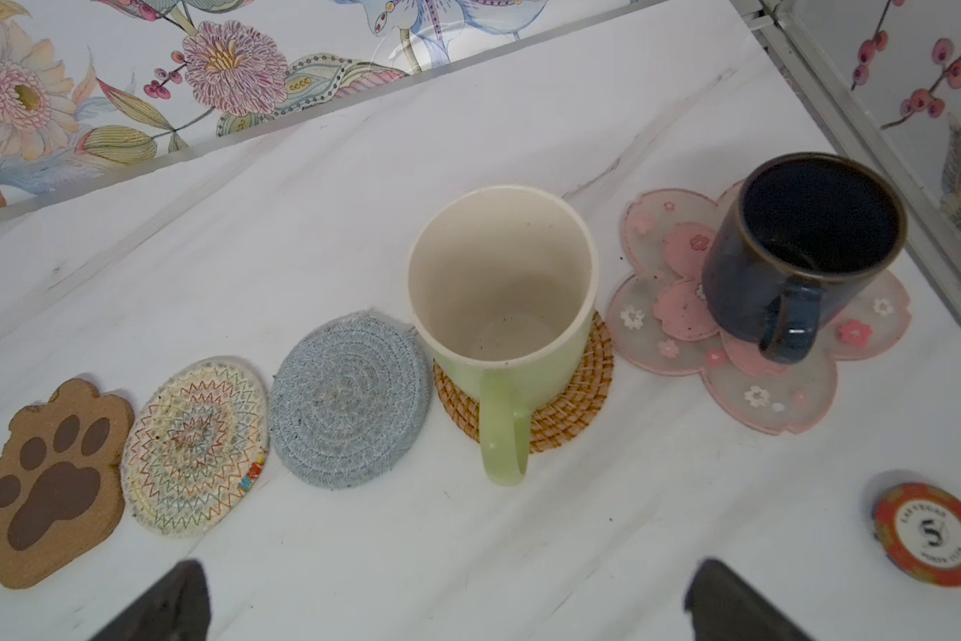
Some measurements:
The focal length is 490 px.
Q: What forward distance along the gripper's pointing direction separates the fingertips from the pink flower coaster at (667,335) in cm? Reply in plain English.
A: About 18.5 cm, forward only.
Q: What forward distance along the gripper's pointing direction separates the fingertips from the navy mug at (813,231) in cm? Reply in plain English.
A: About 17.1 cm, forward only.
Q: What forward distance along the gripper's pointing direction separates the fingertips from the light green mug at (502,262) in cm? Reply in plain English.
A: About 17.5 cm, forward only.
Q: What forward distance along the gripper's pointing direction separates the fingertips from the rattan coaster at (571,410) in cm? Reply in plain English.
A: About 16.1 cm, forward only.
Q: What forward distance along the gripper's pointing direction separates the fingertips from the orange poker chip at (929,531) in cm? Reply in plain English.
A: About 8.8 cm, forward only.
Q: In the left-right direction, how far is the pink flower coaster at (667,335) from the fingers in cm? Reply in plain English.
A: My estimate is 13.4 cm right.
Q: Right or left: which way to slide the gripper toward the navy mug at (813,231)? Reply in plain English.
A: It's right for the navy mug at (813,231).
